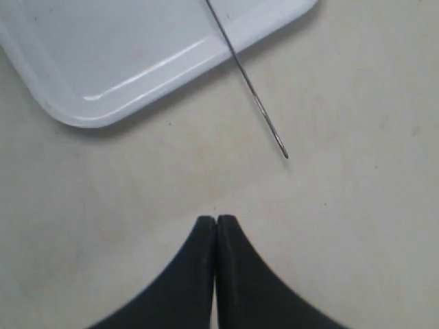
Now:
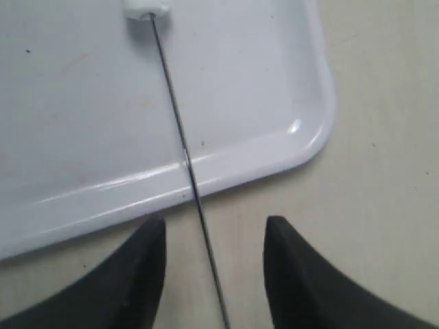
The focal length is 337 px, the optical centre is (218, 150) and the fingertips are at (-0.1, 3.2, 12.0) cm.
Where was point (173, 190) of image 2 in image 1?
[215, 53]
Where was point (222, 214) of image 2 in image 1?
[257, 67]
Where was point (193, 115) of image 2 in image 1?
out of view
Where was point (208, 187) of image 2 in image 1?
[241, 44]
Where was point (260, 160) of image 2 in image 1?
[276, 14]
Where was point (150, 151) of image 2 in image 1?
[191, 29]
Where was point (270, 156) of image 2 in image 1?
[282, 10]
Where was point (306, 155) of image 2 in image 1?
[310, 4]
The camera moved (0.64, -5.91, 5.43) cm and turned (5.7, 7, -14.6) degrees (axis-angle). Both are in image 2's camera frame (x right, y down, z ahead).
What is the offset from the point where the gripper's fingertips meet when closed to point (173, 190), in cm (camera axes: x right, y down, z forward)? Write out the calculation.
Same point in image 1: (215, 53)
Lens distortion: small
Corrected for the turn = (215, 53) rotated by (-5.7, -7, 14.6) degrees = (195, 85)
Disparity in y = 85 - 190 = -105 px
Pixels from centre = 85 - 150 = -65 px
Depth = (focal length * move down - pixels from centre * move ahead) / disparity = (337 * (-5.91) - (-65) * 5.43) / (-105) = (-1991.67 - (-352.95)) / (-105) = -1638.72 / (-105) = 15.6 cm
Right of the camera = (x - centre x) * depth / focal length = (173 - 218) * 15.6 / 337 = -2.1 cm
Down from the camera = (y - centre y) * depth / focal length = (190 - 150) * 15.6 / 337 = 1.9 cm
From the fingertips = (right, down, depth) - fingertips = (-2.1, 1.9, 15.6) - (-0.1, 3.2, 12.0) = (-2.0, -1.3, 3.6) cm
Between the fingers? no
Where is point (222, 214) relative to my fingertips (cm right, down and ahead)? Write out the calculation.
Same point in image 1: (257, 67)
Lens distortion: small
Corrected for the turn = (257, 67) rotated by (-5.7, -7, 14.6) degrees = (231, 109)
Disparity in y = 109 - 214 = -105 px
Pixels from centre = 109 - 150 = -41 px
Depth = (focal length * move down - pixels from centre * move ahead) / disparity = (337 * (-5.91) - (-41) * 5.43) / (-105) = (-1991.67 - (-222.63)) / (-105) = -1769.04 / (-105) = 16.8 cm
Right of the camera = (x - centre x) * depth / focal length = (222 - 218) * 16.8 / 337 = 0.2 cm
Down from the camera = (y - centre y) * depth / focal length = (214 - 150) * 16.8 / 337 = 3.2 cm
From the fingertips = (right, down, depth) - fingertips = (0.2, 3.2, 16.8) - (-0.1, 3.2, 12.0) = (0.3, 0.0, 4.8) cm
Between the fingers? no
